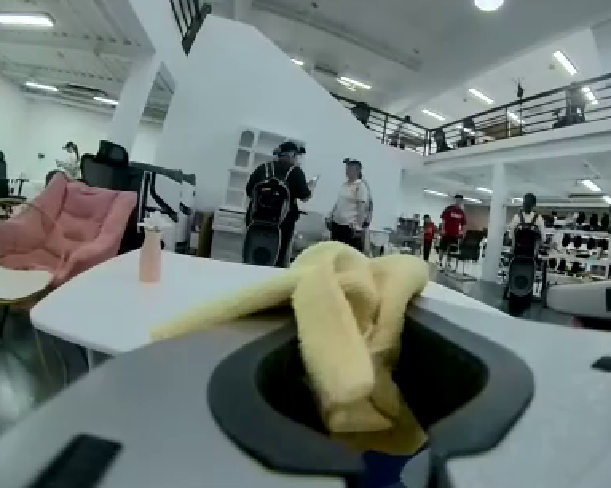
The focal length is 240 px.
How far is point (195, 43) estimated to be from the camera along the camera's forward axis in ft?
9.18

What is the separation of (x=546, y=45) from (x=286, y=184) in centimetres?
650.2

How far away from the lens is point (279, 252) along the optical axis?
7.347ft

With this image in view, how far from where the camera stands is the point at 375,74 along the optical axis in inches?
263.73

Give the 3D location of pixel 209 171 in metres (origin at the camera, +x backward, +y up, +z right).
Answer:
(-3.200, 0.932, -1.339)

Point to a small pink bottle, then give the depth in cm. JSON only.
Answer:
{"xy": [149, 254], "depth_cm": 61.1}

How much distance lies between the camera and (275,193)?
7.050ft

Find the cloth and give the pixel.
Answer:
(343, 327)

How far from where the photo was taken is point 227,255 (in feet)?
10.15

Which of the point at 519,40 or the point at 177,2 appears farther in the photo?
the point at 519,40

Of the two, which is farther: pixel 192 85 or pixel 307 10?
pixel 307 10

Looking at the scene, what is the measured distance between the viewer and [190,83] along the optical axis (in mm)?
2928

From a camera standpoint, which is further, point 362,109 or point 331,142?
point 362,109

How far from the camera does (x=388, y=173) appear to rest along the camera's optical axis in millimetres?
4077

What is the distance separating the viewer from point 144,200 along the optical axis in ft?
6.82

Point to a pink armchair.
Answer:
[55,227]

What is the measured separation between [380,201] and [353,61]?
5.71m

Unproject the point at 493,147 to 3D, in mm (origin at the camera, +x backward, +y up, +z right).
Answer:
(-3708, 1862, 3891)

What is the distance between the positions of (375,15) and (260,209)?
614.5cm

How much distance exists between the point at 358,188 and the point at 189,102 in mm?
2679
